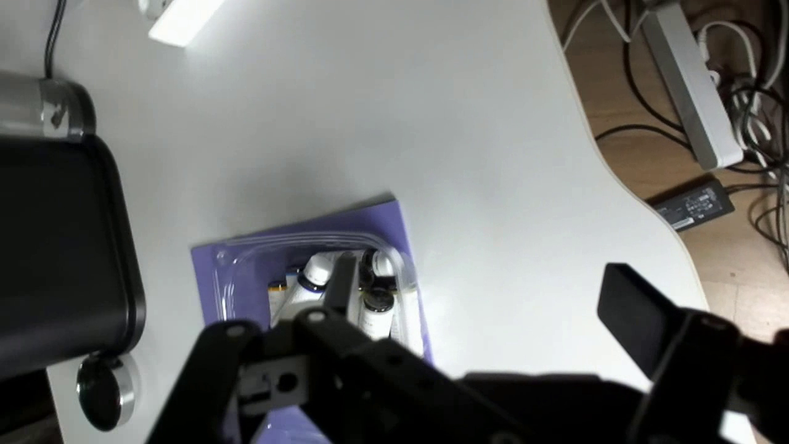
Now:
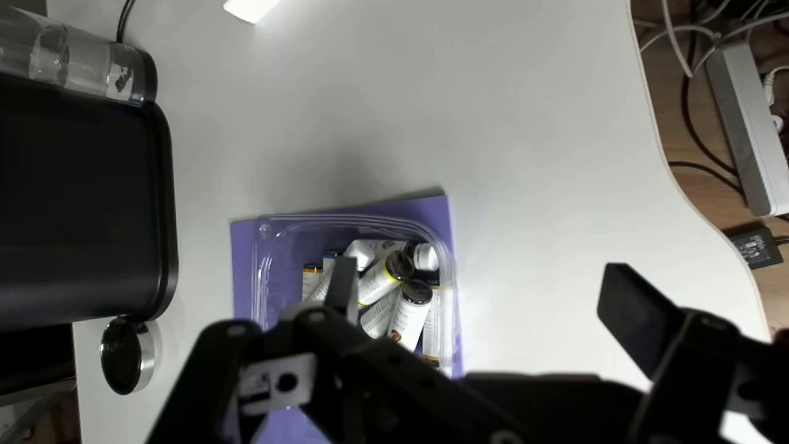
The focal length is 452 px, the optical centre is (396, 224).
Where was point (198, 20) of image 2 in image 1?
[127, 46]
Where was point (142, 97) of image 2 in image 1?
[81, 131]
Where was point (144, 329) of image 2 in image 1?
[119, 364]
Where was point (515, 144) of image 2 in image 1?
[455, 145]
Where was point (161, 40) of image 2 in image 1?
[92, 70]
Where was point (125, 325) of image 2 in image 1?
[99, 363]
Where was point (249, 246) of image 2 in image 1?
[211, 274]
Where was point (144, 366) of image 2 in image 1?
[124, 401]
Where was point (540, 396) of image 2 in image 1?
on the gripper
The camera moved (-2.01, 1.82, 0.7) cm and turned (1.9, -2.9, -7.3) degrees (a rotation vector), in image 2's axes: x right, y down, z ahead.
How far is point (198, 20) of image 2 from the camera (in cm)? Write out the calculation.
In image 1: (127, 46)
Lens distortion: small
With the camera's turn undone = (127, 46) rotated by (-1.9, 2.9, 7.3) degrees = (183, 38)
Disparity in y = 38 − 20 = 18 px
Pixels from centre = 38 − 224 = -186 px
Depth = (focal length × move down − pixels from centre × move ahead) ÷ disparity = (452 × 1.82 − (-186) × 0.7) ÷ 18 = (822.64 − (-130.2)) ÷ 18 = 952.84 ÷ 18 = 52.9 cm
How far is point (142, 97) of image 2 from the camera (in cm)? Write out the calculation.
In image 1: (81, 131)
Lens distortion: small
With the camera's turn undone = (81, 131) rotated by (-1.9, 2.9, 7.3) degrees = (129, 113)
Disparity in y = 113 − 97 = 16 px
Pixels from centre = 113 − 224 = -111 px
Depth = (focal length × move down − pixels from centre × move ahead) ÷ disparity = (452 × 1.82 − (-111) × 0.7) ÷ 16 = (822.64 − (-77.7)) ÷ 16 = 900.34 ÷ 16 = 56.3 cm
